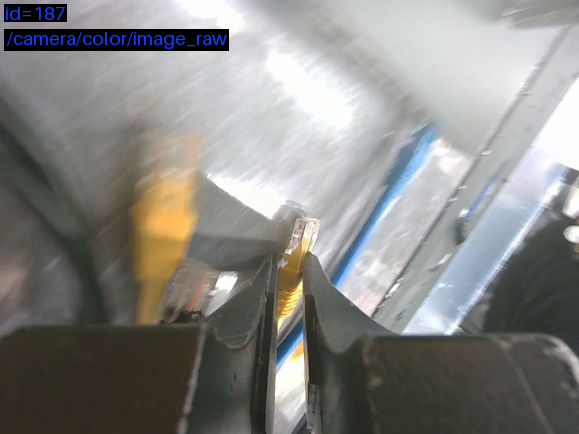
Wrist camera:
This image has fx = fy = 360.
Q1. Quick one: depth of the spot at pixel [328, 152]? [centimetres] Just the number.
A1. 14.0

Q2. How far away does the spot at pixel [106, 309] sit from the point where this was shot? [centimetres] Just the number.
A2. 10.6

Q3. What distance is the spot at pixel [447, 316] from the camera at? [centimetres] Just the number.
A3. 57.7

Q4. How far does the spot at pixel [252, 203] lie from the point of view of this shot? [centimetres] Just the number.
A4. 12.6

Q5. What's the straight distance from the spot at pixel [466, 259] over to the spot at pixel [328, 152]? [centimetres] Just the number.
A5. 36.6

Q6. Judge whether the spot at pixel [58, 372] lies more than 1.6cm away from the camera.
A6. yep

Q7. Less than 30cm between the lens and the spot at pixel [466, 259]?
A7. nope

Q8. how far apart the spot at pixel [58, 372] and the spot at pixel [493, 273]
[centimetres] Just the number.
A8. 80.7

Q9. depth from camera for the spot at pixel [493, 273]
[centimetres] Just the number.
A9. 71.2

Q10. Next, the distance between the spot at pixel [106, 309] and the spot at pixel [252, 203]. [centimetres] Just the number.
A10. 5.7

